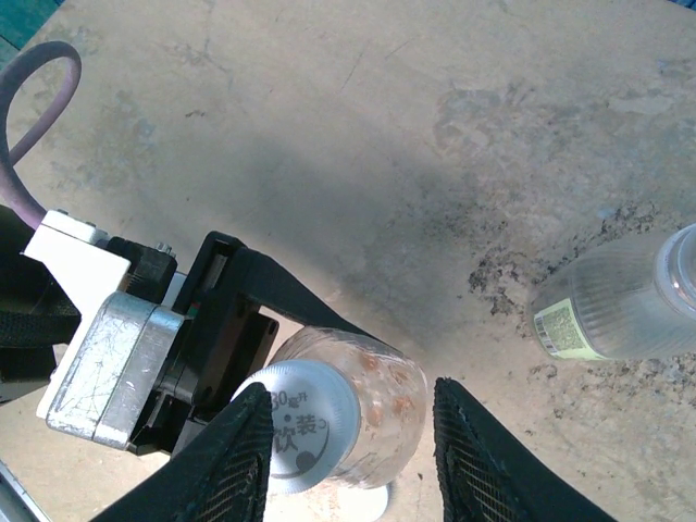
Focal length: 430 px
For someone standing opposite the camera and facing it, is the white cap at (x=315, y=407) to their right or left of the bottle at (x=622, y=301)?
right
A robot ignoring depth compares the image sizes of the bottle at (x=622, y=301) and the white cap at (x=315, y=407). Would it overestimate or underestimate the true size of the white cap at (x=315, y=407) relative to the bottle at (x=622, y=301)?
overestimate
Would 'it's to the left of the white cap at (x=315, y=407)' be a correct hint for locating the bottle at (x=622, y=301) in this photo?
no
